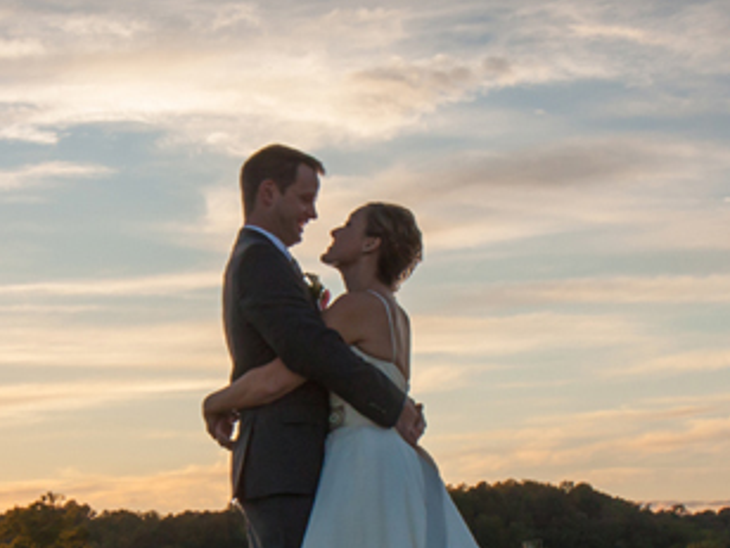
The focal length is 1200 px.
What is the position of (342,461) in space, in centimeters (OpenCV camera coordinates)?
(-9, 70, 440)

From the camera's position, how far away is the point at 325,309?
15.2ft

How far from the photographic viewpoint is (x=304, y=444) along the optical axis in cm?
440

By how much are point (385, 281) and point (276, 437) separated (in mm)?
763

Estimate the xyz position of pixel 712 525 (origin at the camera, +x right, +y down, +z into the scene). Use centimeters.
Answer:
(1946, 1415, 6718)

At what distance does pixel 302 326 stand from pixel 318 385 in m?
0.32

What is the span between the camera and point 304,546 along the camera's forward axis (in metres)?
4.30

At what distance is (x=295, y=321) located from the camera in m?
4.29

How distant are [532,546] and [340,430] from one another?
15052 millimetres

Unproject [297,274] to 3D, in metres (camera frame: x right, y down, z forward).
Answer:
(-0.26, 0.00, 4.49)

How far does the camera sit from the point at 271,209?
15.2 feet

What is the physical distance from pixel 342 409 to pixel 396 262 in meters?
0.61

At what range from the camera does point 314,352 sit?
14.0 ft

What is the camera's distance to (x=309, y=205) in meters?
4.69

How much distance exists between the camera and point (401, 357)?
461 centimetres

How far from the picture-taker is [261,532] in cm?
438
